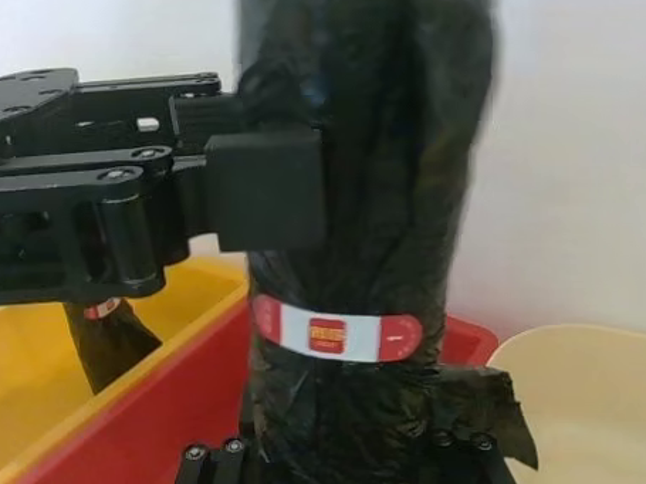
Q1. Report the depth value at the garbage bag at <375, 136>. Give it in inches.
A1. ~3.5 inches.

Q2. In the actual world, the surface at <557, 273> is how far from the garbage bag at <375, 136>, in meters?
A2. ~0.287 meters.

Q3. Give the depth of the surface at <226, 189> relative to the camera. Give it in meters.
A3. ~0.091 meters.

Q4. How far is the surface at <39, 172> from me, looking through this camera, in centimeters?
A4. ~8.4 centimeters.

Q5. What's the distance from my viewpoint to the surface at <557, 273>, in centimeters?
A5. ~34.0 centimeters.

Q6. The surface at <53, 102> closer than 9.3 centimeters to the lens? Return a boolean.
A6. False

